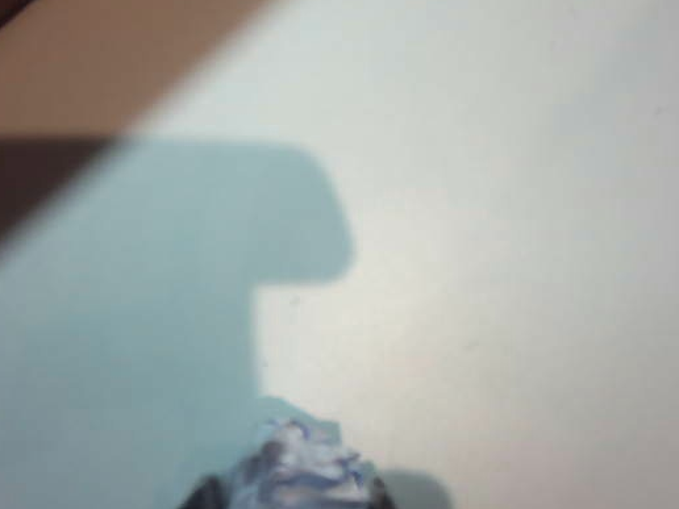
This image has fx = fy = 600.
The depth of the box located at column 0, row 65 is 10.7 cm.
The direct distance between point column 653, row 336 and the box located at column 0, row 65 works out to 13.0 cm.
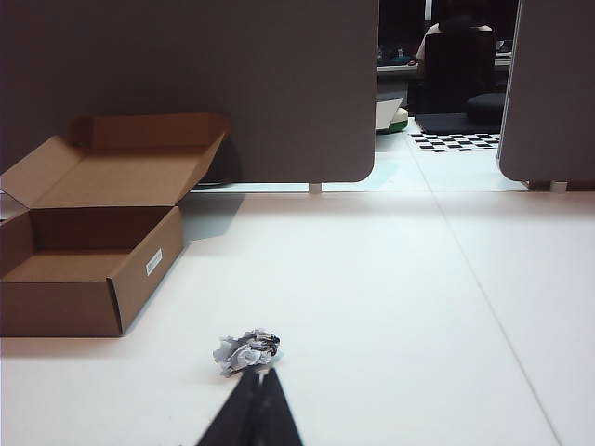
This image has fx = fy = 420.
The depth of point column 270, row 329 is 39.9 cm.
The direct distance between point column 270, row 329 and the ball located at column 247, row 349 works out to 5.5 cm.
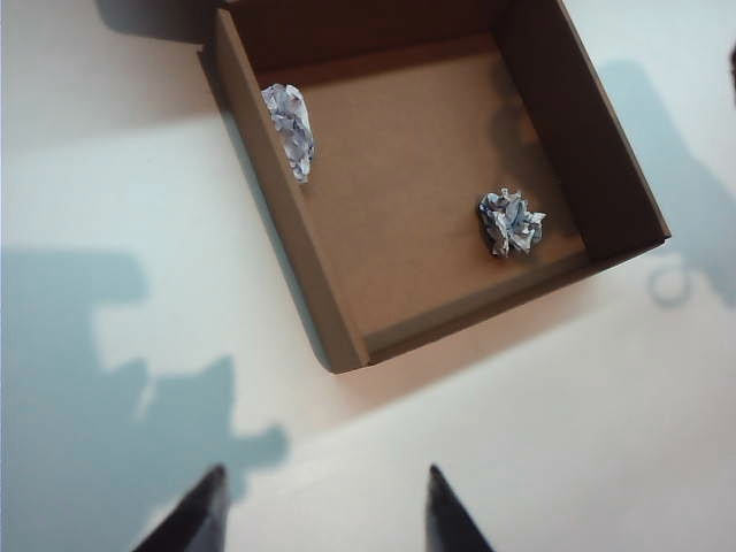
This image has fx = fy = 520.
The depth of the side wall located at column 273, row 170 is 26.4 cm.
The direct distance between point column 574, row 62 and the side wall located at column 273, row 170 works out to 20.4 cm.
